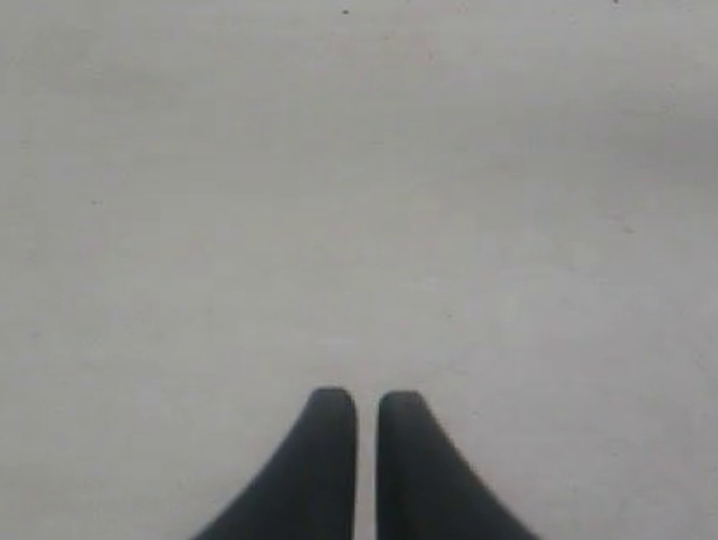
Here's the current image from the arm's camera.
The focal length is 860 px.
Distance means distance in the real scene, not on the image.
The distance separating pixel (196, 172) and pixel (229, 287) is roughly 0.070m.
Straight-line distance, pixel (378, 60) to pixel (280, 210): 0.117m.
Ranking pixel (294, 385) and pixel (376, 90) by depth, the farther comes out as pixel (376, 90).
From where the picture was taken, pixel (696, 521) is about 0.315m away.
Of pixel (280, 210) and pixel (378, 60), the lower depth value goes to pixel (280, 210).
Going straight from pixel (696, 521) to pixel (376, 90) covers 0.256m.
